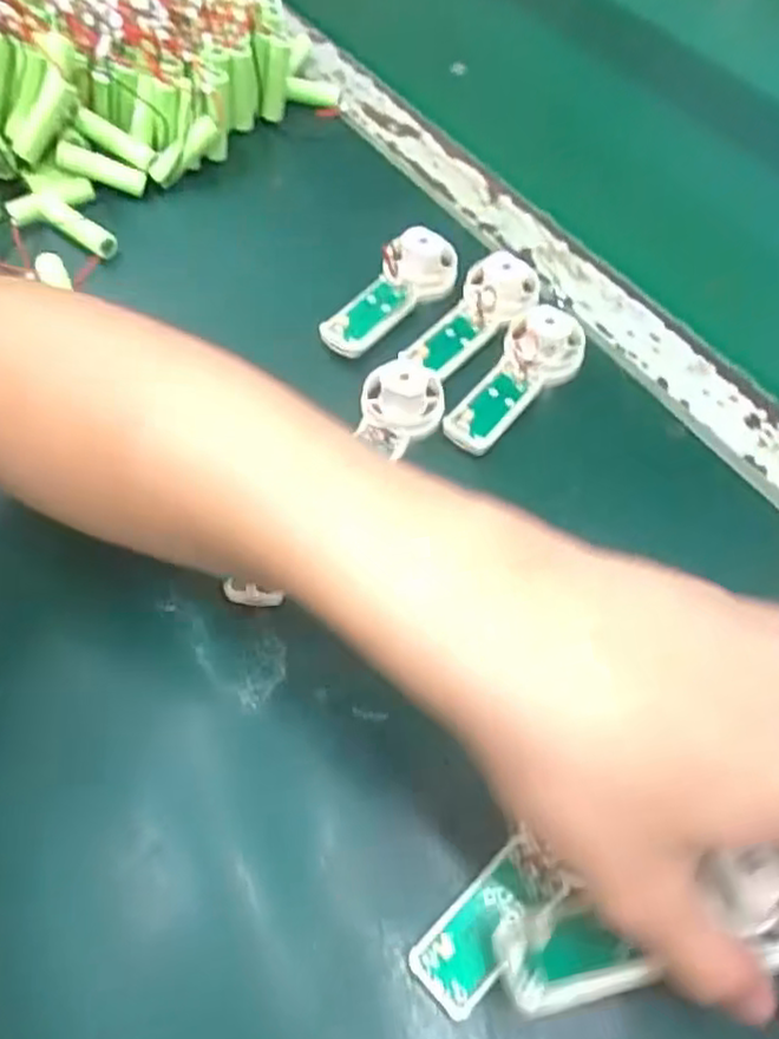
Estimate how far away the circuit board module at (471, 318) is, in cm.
40.8
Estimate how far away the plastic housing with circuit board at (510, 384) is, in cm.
38.3
